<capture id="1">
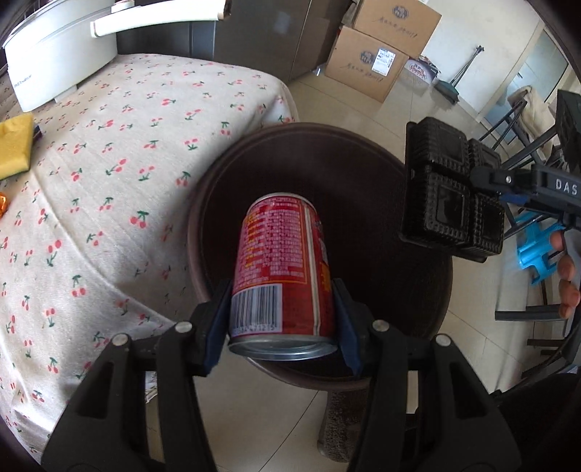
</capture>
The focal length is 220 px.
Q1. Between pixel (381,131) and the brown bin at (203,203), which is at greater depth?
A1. pixel (381,131)

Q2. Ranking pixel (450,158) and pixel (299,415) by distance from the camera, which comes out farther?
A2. pixel (299,415)

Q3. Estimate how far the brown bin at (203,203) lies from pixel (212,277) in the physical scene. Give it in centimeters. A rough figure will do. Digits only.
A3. 5

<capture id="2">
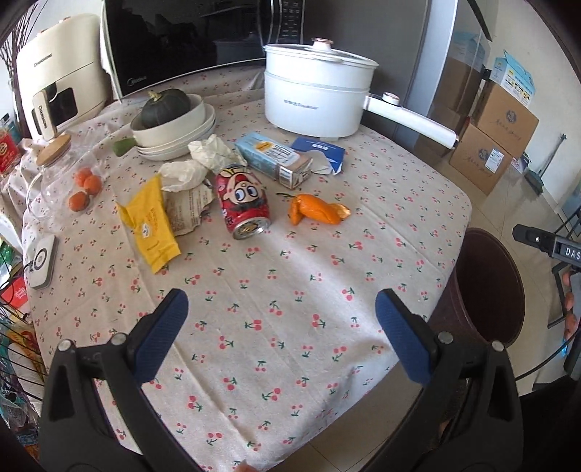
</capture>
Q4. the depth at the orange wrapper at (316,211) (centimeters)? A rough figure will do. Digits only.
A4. 26

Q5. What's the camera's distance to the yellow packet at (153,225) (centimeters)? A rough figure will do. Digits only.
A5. 25

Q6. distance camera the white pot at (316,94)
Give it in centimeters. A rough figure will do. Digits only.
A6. 34

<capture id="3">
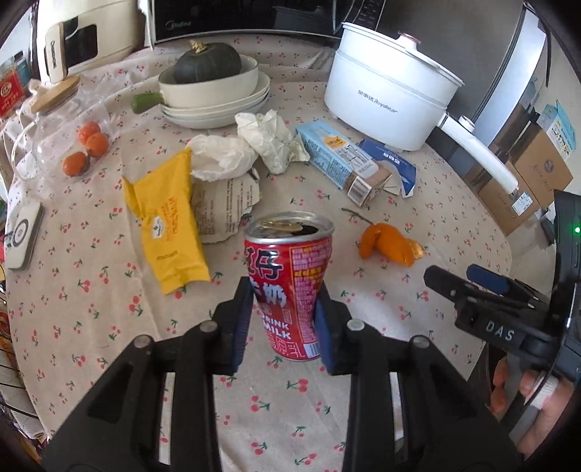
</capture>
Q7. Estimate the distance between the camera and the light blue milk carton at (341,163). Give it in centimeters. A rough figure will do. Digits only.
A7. 23

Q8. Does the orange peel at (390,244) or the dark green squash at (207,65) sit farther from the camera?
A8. dark green squash

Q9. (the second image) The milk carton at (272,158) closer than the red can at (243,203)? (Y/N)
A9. N

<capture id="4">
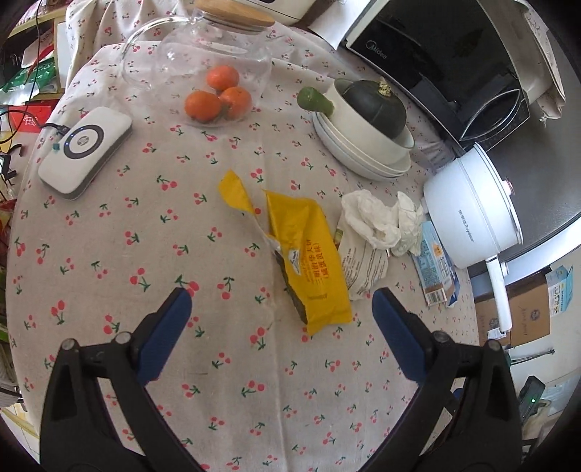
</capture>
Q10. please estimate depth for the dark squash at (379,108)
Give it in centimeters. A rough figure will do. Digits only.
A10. 24

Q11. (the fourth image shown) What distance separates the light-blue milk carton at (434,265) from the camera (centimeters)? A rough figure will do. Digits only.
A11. 25

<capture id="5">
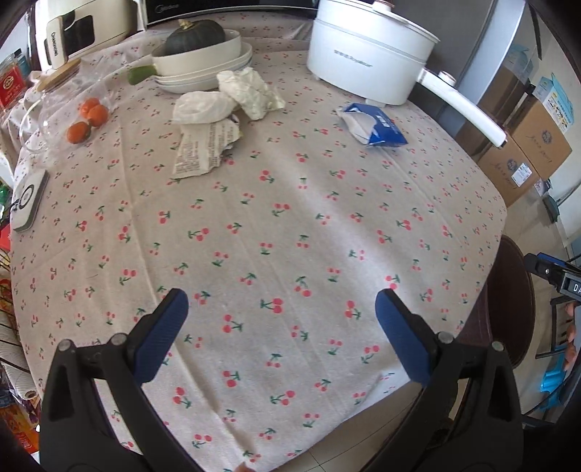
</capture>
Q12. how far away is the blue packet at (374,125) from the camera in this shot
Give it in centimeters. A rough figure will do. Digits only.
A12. 25

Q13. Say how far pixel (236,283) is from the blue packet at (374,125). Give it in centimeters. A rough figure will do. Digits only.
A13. 25

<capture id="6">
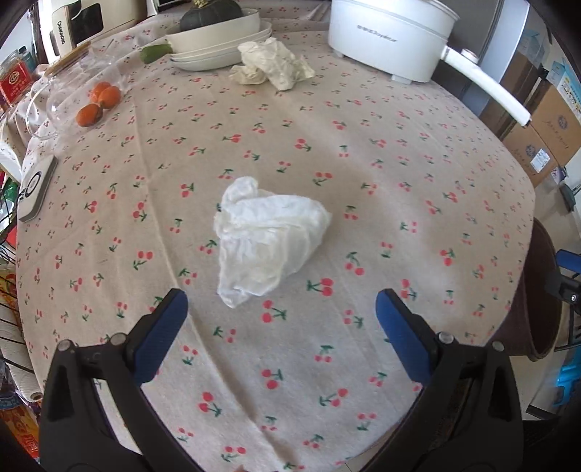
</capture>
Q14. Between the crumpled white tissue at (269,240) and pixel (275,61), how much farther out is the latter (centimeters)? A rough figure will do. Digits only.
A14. 6

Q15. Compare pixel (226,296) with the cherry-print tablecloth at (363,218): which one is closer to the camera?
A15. pixel (226,296)

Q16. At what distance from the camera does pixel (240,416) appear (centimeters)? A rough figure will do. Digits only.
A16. 10

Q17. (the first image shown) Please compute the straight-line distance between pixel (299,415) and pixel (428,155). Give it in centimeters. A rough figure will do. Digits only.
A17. 47

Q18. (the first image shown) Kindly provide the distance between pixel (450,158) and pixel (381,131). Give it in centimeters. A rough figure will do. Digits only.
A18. 76

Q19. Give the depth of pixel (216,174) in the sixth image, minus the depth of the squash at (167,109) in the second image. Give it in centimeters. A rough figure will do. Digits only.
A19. -14

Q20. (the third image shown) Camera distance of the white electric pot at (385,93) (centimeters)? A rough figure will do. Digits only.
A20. 25

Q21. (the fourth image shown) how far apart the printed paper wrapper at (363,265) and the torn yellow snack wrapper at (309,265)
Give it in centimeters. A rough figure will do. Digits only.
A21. 6

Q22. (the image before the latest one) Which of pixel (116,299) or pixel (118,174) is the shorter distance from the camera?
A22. pixel (116,299)

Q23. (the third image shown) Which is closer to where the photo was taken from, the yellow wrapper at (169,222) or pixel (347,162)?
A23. yellow wrapper at (169,222)

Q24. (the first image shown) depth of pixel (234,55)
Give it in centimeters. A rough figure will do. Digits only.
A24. 37

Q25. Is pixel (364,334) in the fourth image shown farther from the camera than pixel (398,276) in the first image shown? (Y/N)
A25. N

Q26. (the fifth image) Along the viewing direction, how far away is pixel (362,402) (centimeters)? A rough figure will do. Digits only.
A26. 12

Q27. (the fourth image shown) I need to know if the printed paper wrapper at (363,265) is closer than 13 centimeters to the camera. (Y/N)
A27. N

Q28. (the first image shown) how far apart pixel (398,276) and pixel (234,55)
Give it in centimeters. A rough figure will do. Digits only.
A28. 52

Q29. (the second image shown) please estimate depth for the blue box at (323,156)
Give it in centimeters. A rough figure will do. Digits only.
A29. 35

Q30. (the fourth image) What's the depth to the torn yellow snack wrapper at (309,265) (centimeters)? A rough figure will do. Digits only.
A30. 19

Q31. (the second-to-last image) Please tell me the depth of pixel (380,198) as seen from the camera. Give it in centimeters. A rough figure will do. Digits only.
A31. 22

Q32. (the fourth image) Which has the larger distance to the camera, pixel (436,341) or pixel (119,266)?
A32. pixel (119,266)

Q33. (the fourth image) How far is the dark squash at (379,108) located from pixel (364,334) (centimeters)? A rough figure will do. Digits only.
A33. 27

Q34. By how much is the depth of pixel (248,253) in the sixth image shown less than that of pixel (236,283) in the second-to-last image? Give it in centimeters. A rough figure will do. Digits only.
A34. 4

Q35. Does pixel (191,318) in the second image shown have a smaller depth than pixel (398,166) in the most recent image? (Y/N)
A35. N

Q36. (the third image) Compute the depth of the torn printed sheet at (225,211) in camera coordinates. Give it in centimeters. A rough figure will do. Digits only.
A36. 20

